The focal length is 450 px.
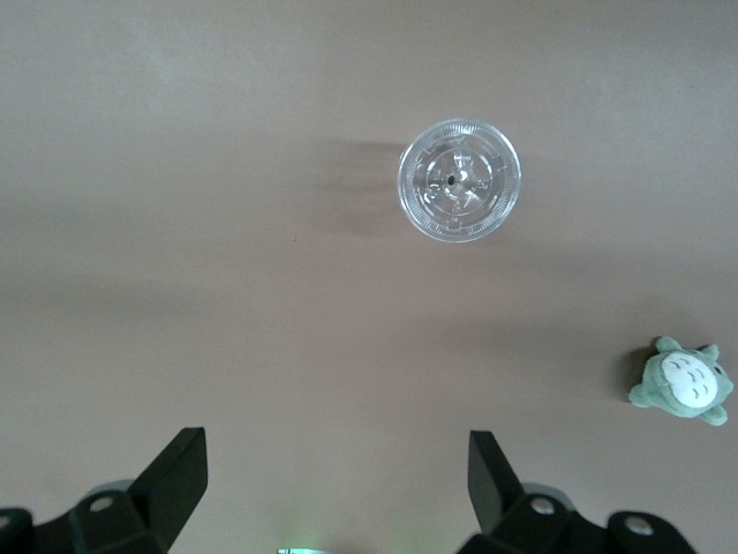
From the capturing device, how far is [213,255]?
1.726 ft

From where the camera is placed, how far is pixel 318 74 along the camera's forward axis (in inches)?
18.33

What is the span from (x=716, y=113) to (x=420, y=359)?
424 millimetres

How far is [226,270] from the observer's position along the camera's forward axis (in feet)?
1.743

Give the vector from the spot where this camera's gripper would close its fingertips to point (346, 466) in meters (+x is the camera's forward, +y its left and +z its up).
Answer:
(0.450, 0.024, -0.200)

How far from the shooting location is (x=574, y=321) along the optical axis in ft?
1.789

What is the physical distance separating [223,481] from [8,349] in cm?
32.8

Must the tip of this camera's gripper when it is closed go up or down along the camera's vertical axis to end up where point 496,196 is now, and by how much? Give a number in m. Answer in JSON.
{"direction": "up", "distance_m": 0.127}

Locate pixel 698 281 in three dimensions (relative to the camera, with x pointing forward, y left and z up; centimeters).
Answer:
(52.8, -39.0, -0.3)

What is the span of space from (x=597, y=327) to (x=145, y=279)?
0.555 metres

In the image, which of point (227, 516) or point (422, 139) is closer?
point (422, 139)

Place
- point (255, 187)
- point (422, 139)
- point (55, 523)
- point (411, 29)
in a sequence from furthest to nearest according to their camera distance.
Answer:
point (255, 187) > point (411, 29) > point (422, 139) > point (55, 523)

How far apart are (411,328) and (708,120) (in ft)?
1.300

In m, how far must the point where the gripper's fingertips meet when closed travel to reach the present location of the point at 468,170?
0.261

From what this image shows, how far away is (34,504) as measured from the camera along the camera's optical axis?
2.109ft

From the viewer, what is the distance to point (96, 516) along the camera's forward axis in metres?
0.104

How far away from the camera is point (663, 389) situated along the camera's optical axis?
0.511 m

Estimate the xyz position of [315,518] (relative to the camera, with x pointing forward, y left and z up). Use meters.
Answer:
(0.643, 0.082, -0.348)

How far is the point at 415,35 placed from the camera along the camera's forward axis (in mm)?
454

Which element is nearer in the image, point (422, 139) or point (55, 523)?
point (55, 523)

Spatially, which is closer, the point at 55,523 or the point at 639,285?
the point at 55,523

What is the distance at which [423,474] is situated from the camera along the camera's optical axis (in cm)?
61.7

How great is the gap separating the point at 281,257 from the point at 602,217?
0.373m

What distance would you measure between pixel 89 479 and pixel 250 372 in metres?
0.302

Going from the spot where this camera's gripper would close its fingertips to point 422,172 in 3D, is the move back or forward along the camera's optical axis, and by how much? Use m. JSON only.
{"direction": "forward", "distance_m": 0.197}

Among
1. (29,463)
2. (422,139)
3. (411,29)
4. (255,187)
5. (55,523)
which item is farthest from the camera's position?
(29,463)

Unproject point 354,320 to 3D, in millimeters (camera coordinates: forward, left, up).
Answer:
(548, 21, -51)
